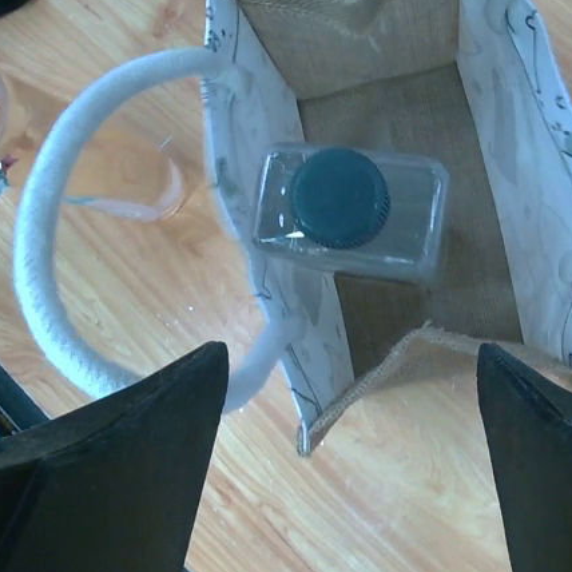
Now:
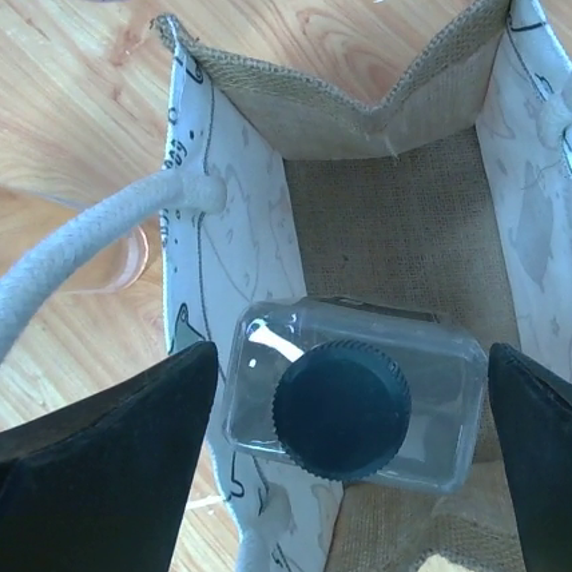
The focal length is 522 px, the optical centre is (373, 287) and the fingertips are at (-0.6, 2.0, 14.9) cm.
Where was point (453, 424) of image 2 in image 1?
[424, 217]
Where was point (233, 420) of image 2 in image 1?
[258, 227]
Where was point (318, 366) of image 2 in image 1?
[320, 161]
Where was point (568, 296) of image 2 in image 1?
[532, 173]
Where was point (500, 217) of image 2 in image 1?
[481, 136]
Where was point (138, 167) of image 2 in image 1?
[176, 119]
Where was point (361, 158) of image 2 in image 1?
[359, 83]
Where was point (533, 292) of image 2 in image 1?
[509, 189]
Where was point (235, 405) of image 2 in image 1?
[260, 217]
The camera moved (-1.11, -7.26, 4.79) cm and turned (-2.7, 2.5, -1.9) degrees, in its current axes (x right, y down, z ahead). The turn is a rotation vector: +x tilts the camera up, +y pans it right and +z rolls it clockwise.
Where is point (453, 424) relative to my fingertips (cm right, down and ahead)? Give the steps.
Match in image 1: (424, 217)
Lens distortion: small
Without the rotation = (424, 217) rotated by (2.7, -2.5, 1.9) degrees = (404, 193)
Parallax in y = 193 - 424 = -231 px
Pixels from centre = 193 - 287 = -94 px
Depth = (focal length * move down - pixels from centre * move ahead) / parallax = (522 * (-7.26) - (-94) * 4.79) / (-231) = (-3789.72 - (-450.26)) / (-231) = -3339.46 / (-231) = 14.5 cm
Right of the camera = (x - centre x) * depth / focal length = (453 - 373) * 14.5 / 522 = 2.2 cm
Down from the camera = (y - centre y) * depth / focal length = (424 - 287) * 14.5 / 522 = 3.8 cm
Offset = (right, down, depth) - fingertips = (2.2, 3.8, 14.5) - (-0.6, 2.0, 14.9) = (2.8, 1.8, -0.4) cm
Between the fingers? maybe
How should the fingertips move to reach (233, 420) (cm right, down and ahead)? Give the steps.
Match in image 1: (258, 227)
Lens distortion: small
Without the rotation = (258, 227) rotated by (2.7, -2.5, 1.9) degrees = (236, 197)
Parallax in y = 197 - 420 = -223 px
Pixels from centre = 197 - 287 = -90 px
Depth = (focal length * move down - pixels from centre * move ahead) / parallax = (522 * (-7.26) - (-90) * 4.79) / (-223) = (-3789.72 - (-431.1)) / (-223) = -3358.62 / (-223) = 15.1 cm
Right of the camera = (x - centre x) * depth / focal length = (233 - 373) * 15.1 / 522 = -4.0 cm
Down from the camera = (y - centre y) * depth / focal length = (420 - 287) * 15.1 / 522 = 3.8 cm
Offset = (right, down, depth) - fingertips = (-4.0, 3.8, 15.1) - (-0.6, 2.0, 14.9) = (-3.4, 1.8, 0.2) cm
Between the fingers? maybe
